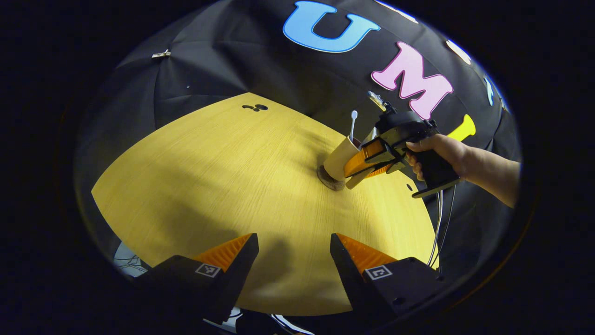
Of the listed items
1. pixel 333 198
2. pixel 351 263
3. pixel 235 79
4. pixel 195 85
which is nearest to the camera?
pixel 351 263

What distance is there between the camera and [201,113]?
1.146 feet

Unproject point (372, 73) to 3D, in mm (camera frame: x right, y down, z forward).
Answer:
(284, -428, 400)

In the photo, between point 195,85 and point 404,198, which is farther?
point 404,198

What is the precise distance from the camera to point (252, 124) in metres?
0.419

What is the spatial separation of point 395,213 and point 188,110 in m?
0.893

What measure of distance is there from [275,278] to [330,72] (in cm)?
70.0

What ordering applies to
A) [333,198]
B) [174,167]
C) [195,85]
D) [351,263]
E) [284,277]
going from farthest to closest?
[195,85] > [333,198] > [174,167] > [284,277] > [351,263]

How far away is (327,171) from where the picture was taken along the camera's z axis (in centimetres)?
37.5

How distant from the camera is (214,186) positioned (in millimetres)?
232

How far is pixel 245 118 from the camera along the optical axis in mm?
425

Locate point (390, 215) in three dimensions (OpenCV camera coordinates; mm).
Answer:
(302, 164, 399)

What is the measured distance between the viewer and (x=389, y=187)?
53.1 centimetres

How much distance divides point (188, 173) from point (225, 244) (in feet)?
0.617

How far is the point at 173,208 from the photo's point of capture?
0.537ft

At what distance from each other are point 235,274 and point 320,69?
0.668 meters

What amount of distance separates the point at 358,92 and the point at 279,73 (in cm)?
34.0

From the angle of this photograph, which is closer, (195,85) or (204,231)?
(204,231)

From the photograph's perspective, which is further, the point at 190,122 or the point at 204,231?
the point at 190,122

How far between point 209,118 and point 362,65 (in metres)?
0.576

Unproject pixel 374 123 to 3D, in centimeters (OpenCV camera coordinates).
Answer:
(34.6, -24.4, 58.2)

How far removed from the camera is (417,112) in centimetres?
45.2

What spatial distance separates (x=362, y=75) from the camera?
42.2 centimetres
